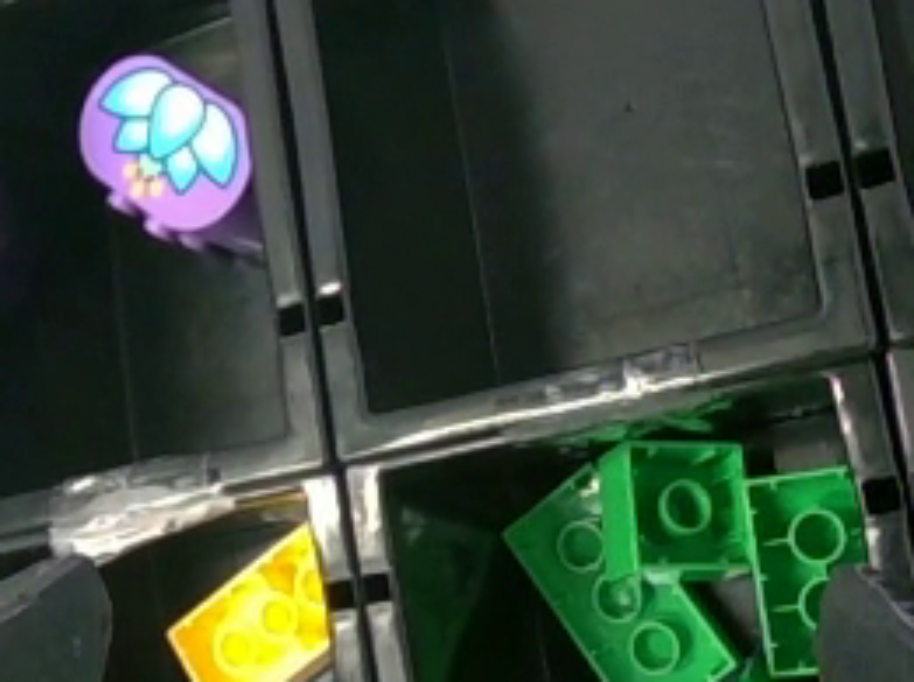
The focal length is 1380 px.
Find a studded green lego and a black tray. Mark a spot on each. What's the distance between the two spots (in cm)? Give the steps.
Studded green lego: pixel (653, 641), depth: about 34.6 cm
Black tray: pixel (558, 68), depth: about 37.4 cm
Difference across the image: about 15.4 cm
Depth difference = 37.4 - 34.6 = 2.8 cm
Total distance = sqrt(difference across the image^2 + depth difference^2) = sqrt(15.4^2 + 2.8^2) = 15.7 cm
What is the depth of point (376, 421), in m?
0.300
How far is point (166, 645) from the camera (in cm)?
41.0
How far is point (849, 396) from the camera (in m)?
0.266
